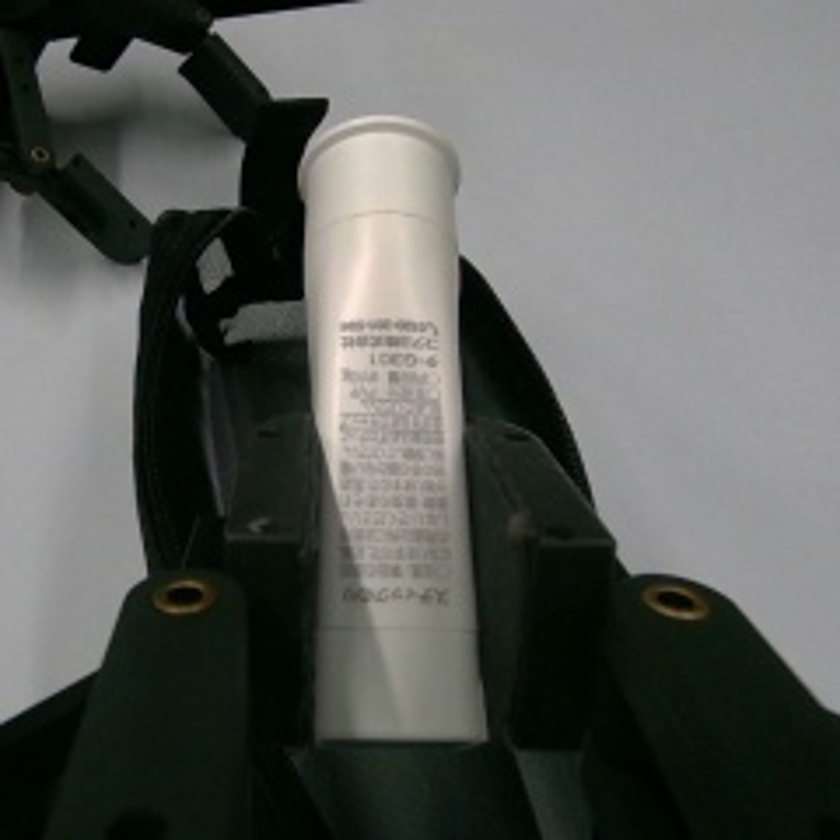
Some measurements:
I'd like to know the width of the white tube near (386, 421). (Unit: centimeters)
1.8
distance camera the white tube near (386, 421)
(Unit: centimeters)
9.6
